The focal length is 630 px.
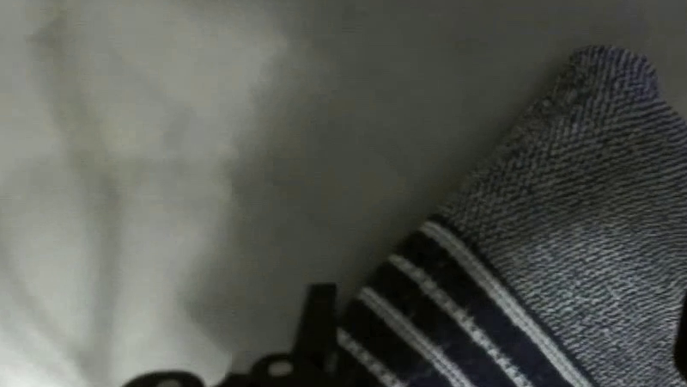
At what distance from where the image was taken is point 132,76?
0.256m

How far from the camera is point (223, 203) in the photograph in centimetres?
26.3

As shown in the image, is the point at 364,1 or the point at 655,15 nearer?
the point at 364,1

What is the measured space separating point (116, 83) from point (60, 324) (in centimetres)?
9.4

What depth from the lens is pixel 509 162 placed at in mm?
277

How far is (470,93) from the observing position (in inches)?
11.38

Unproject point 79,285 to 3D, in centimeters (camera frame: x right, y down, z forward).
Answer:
(-10.1, 3.6, 25.0)

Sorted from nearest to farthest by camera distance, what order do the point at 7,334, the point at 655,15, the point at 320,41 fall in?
the point at 7,334 < the point at 320,41 < the point at 655,15

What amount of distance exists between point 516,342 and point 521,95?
0.383 ft

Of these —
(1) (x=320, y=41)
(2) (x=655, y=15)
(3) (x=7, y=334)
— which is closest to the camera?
(3) (x=7, y=334)

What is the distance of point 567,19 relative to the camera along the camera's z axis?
308 mm

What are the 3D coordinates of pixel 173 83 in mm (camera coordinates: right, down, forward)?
(-66, -43, 259)

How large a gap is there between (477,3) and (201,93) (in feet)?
0.431

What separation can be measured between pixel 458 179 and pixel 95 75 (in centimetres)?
15.5

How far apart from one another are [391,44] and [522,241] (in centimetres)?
10.4

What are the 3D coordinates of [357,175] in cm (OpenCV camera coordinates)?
(0.7, -0.7, 27.6)

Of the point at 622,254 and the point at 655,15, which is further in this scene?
the point at 655,15

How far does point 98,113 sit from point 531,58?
193 millimetres

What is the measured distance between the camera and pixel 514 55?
0.975 feet

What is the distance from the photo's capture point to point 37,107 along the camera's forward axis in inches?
9.78

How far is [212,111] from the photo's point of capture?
0.262 meters

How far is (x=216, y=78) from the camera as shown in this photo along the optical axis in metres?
0.263

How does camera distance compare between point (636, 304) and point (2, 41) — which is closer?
point (2, 41)
